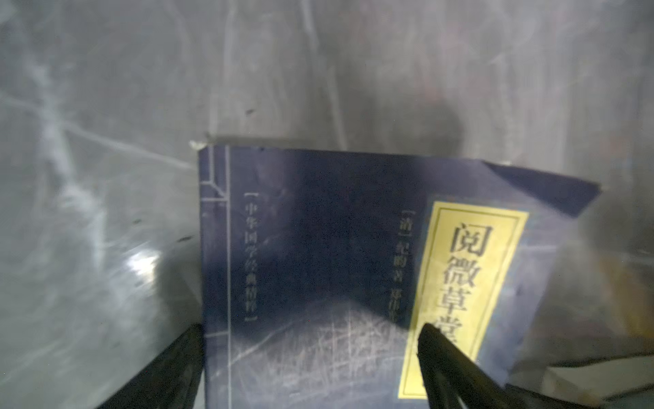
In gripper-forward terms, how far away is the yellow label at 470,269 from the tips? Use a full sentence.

The remaining forward travel before the fingers are even with the yellow label at 470,269 is 0.007 meters.

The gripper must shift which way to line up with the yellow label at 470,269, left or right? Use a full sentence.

Compared with the jaws, the yellow label at 470,269 is off to the right.

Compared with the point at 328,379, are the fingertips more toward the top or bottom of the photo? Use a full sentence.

The fingertips are closer to the top edge than the point at 328,379.

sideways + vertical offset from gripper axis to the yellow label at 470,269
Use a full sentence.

To center the yellow label at 470,269 on the tool axis, the gripper moves 0.061 meters right and 0.028 meters up.

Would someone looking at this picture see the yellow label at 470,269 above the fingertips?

Yes.

